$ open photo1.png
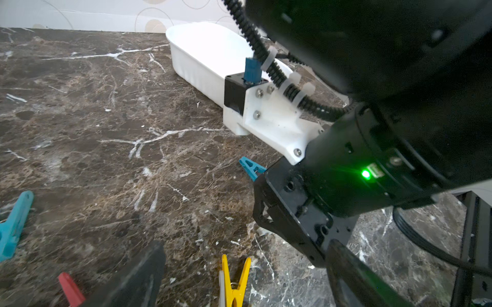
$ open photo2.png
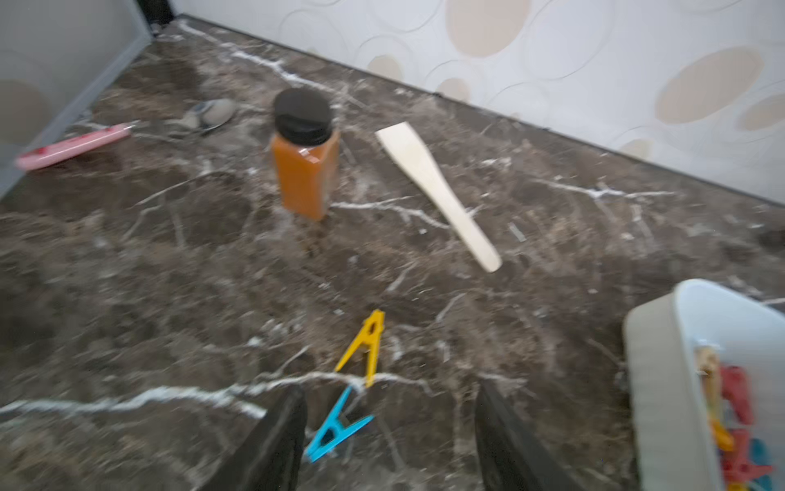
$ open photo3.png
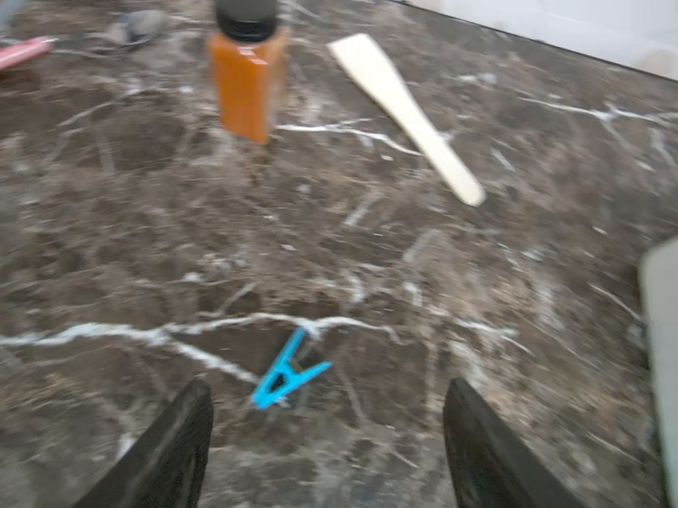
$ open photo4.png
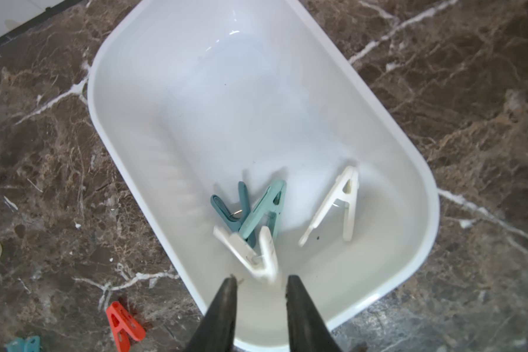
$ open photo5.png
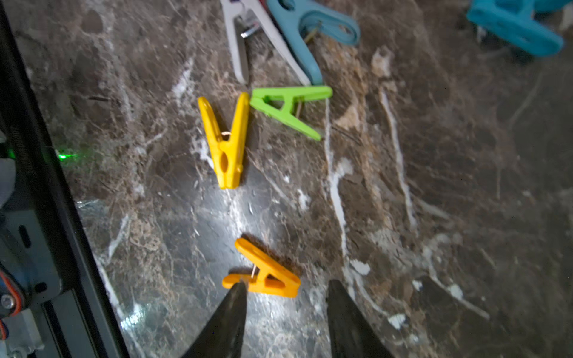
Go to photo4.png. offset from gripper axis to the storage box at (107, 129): Left 12 cm / up 5 cm.
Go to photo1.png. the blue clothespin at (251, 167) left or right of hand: Right.
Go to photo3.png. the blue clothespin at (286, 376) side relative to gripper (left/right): Left.
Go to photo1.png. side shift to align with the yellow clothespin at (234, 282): Left 1 cm.
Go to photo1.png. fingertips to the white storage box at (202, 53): 43 cm.
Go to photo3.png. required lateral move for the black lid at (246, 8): Left.
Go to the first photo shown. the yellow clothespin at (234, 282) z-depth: 18 cm.
